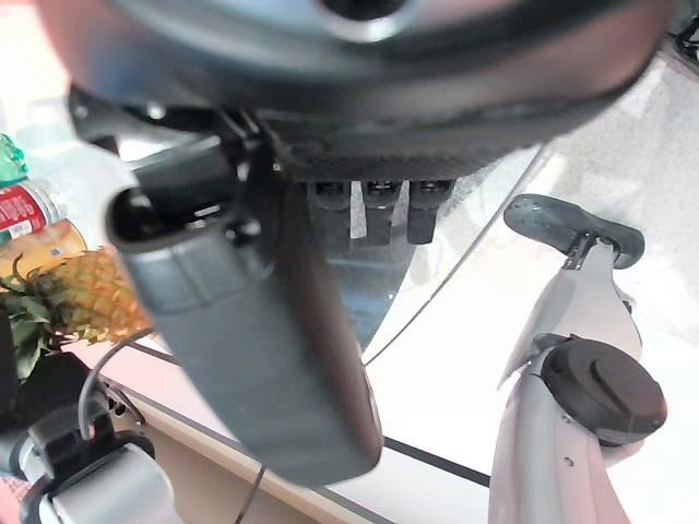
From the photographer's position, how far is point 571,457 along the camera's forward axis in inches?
8.24

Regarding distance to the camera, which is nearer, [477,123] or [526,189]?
[477,123]

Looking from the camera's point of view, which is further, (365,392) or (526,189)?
(526,189)

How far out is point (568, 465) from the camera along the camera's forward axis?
20.7 cm

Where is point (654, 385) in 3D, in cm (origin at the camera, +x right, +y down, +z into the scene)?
(24.6, 9.1, 25.9)

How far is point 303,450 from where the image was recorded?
7.4 cm

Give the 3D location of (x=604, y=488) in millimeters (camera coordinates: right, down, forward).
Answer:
(159, 134, 200)

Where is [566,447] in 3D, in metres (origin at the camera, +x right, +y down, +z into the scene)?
(0.144, 0.116, 0.215)

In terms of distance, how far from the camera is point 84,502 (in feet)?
0.81

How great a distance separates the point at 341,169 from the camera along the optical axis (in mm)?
74

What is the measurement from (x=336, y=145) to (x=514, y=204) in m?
0.57

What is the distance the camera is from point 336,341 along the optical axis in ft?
0.23

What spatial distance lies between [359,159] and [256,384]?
0.05 meters

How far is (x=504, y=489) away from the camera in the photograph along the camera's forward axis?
21.5 centimetres

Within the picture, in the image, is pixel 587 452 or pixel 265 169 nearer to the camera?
pixel 265 169

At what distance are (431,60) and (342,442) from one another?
2.98 inches

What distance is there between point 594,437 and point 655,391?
0.262 ft

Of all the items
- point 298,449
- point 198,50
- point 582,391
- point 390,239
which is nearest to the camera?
point 198,50

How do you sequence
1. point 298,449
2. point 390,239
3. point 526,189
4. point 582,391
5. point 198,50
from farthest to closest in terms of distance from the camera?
1. point 526,189
2. point 582,391
3. point 390,239
4. point 298,449
5. point 198,50

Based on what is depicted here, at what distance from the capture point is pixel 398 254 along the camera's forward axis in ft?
0.61

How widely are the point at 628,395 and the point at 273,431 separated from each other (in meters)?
0.29

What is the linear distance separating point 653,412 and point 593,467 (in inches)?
2.95

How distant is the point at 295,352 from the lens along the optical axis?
0.199 feet
